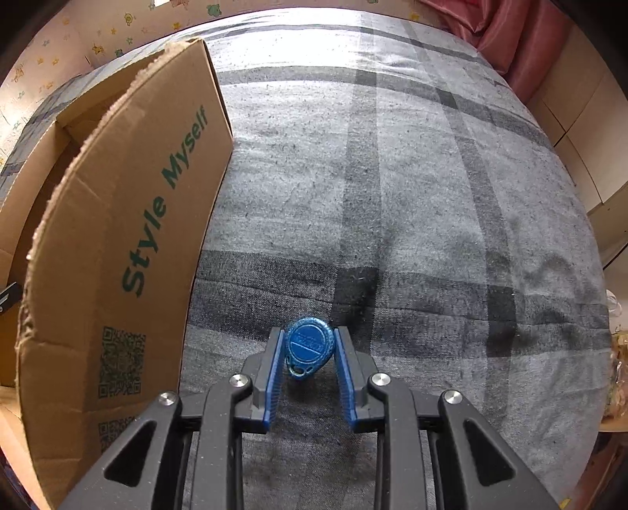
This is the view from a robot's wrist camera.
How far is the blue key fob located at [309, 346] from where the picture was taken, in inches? 4.5 inches.
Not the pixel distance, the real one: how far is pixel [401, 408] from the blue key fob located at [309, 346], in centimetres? 5.9 centimetres or so.
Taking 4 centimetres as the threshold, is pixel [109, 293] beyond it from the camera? Yes
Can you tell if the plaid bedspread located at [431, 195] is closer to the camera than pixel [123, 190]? No
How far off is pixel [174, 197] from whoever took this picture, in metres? 0.117 metres, roughly.
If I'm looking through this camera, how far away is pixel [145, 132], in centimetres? Roughly 8.0 centimetres.
